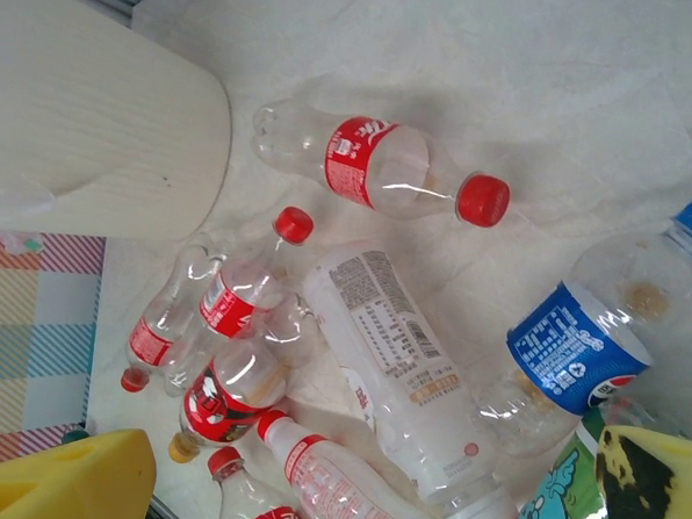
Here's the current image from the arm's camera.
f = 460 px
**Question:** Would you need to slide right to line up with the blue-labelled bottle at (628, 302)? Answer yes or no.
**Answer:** Yes.

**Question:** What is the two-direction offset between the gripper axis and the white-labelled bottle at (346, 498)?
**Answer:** Translate 1.5 cm left and 19.4 cm down.

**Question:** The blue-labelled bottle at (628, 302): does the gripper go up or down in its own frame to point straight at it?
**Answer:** Move down.

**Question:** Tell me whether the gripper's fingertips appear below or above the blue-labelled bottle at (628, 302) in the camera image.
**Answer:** In the camera image, the gripper's fingertips are below the blue-labelled bottle at (628, 302).

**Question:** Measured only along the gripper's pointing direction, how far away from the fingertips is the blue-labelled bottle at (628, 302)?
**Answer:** About 11.5 cm along the axis.

